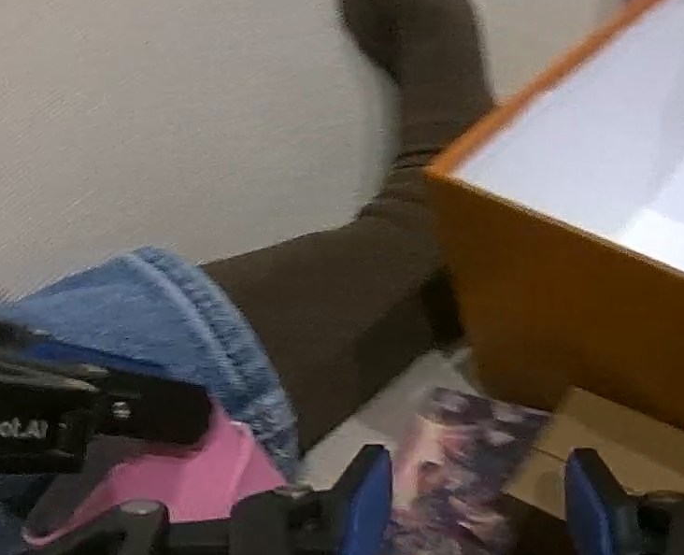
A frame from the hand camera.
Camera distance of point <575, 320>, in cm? 20.4
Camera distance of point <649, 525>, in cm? 8.9
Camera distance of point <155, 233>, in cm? 33.5
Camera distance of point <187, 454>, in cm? 20.4
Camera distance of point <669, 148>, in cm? 32.6
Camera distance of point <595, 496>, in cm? 10.1
